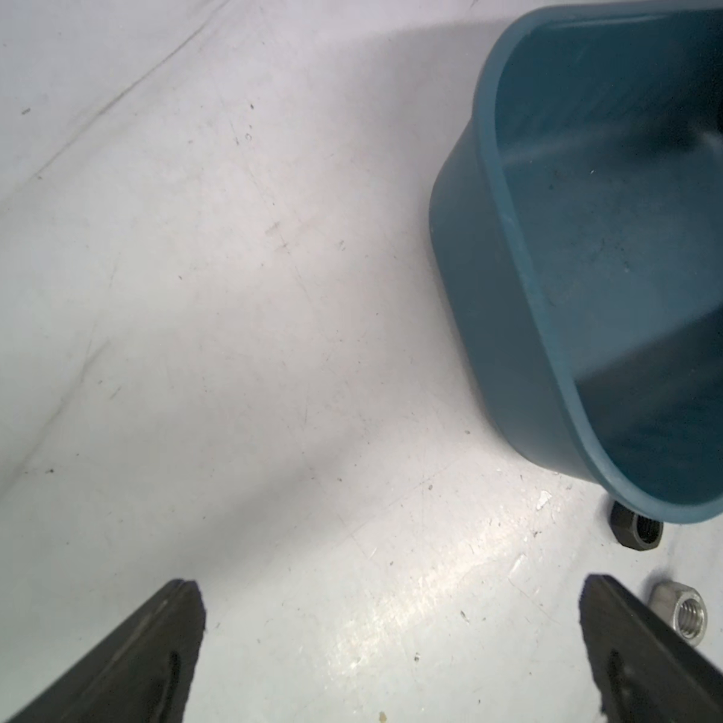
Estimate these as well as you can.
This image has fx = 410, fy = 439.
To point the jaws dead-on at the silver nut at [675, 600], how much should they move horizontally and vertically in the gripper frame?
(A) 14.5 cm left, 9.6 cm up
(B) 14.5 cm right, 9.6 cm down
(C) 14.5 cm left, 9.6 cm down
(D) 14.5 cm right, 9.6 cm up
(B) 14.5 cm right, 9.6 cm down

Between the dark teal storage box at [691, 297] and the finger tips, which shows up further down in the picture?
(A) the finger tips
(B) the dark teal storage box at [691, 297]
(A) the finger tips

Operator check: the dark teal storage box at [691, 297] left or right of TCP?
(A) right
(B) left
(A) right

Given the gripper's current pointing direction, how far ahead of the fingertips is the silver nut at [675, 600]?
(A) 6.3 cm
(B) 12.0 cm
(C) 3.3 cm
(A) 6.3 cm

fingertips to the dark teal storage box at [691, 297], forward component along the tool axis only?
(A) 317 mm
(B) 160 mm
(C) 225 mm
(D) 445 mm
(B) 160 mm

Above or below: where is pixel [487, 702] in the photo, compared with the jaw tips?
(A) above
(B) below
(B) below

